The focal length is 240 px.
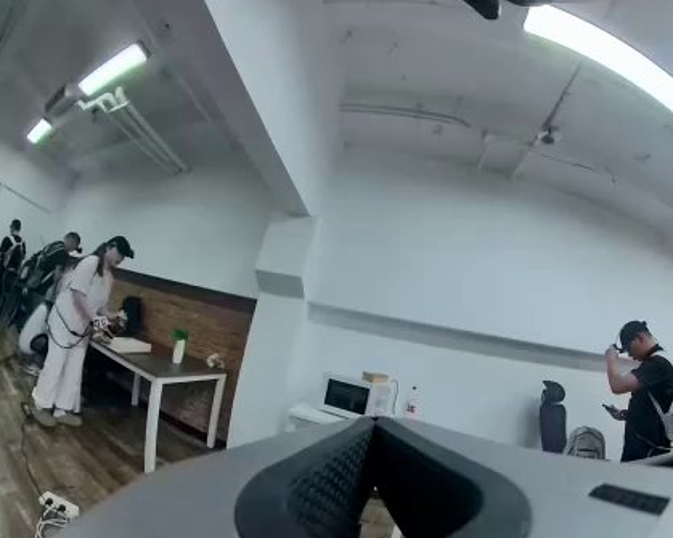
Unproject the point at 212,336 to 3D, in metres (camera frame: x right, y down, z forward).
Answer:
(-1.202, 0.618, 2.185)

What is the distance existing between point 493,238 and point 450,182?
67.1 cm

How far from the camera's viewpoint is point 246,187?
2.551 metres

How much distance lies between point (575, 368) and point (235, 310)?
317.5 centimetres

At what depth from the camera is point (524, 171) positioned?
6.222 feet

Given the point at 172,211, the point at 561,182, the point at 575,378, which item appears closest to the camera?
the point at 575,378

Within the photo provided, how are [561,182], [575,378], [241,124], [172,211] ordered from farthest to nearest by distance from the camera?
[172,211]
[561,182]
[575,378]
[241,124]

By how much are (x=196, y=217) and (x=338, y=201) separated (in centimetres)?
158.9

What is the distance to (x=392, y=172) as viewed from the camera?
2.213m

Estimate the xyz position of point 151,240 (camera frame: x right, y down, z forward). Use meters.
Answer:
(-2.202, -0.391, 2.616)

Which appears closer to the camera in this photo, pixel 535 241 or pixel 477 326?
pixel 477 326

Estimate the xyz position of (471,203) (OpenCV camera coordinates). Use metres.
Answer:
(1.187, -0.624, 1.957)

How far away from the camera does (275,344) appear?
181.9 centimetres

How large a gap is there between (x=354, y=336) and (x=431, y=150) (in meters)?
1.909

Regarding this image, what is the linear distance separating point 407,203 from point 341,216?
0.589 m

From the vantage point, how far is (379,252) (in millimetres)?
1943

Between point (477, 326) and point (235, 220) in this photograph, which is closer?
point (477, 326)

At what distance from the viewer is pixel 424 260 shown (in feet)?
6.060

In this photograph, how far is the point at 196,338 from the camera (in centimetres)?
221.6

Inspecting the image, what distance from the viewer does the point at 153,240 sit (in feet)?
8.551

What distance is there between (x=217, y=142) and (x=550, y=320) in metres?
3.891

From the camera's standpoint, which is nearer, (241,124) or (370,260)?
(241,124)

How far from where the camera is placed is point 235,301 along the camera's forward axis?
7.389ft
